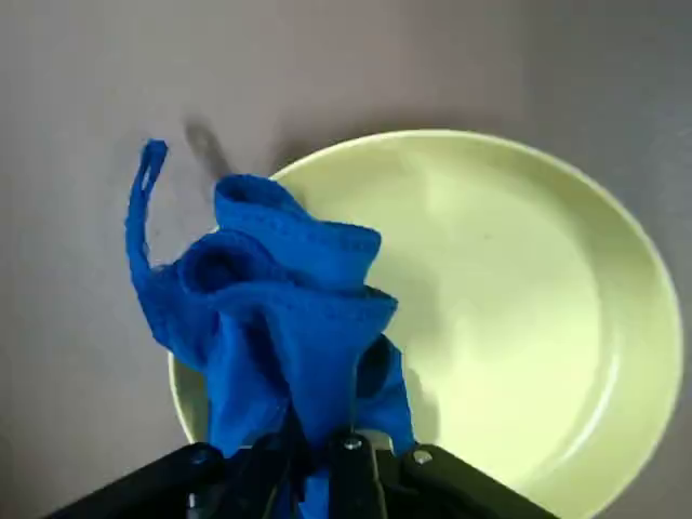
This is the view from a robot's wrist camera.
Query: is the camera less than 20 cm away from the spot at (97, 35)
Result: Yes.
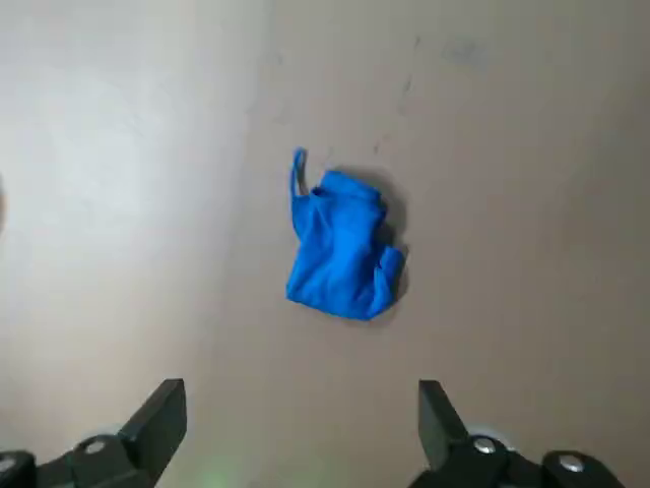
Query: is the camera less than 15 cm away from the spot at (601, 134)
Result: No.
